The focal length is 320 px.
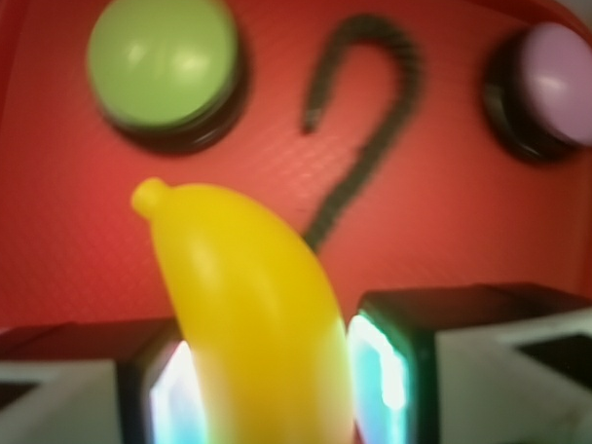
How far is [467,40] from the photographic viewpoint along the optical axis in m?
0.206

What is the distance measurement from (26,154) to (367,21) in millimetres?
227

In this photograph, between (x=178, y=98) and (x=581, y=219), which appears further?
(x=581, y=219)

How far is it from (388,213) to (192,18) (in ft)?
0.506

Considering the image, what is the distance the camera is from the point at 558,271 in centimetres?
21.4

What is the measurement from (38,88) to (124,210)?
99 millimetres

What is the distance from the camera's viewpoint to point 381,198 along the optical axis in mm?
204

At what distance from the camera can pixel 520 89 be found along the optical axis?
0.593 ft

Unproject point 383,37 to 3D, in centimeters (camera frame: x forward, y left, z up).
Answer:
(19.7, -5.4, 11.4)

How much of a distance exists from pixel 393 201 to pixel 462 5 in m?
0.140

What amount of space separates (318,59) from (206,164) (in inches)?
3.70

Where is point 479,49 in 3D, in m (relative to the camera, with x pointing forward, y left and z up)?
(0.205, -0.120, 0.112)

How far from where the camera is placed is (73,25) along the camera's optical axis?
0.606 ft

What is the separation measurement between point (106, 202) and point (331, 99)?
15.2 centimetres

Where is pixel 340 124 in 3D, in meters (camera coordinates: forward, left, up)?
(0.199, -0.027, 0.060)

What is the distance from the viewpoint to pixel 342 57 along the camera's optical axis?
197 millimetres

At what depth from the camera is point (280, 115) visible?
19.7cm

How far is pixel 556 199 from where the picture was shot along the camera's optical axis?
0.214m

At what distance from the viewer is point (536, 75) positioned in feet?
0.582
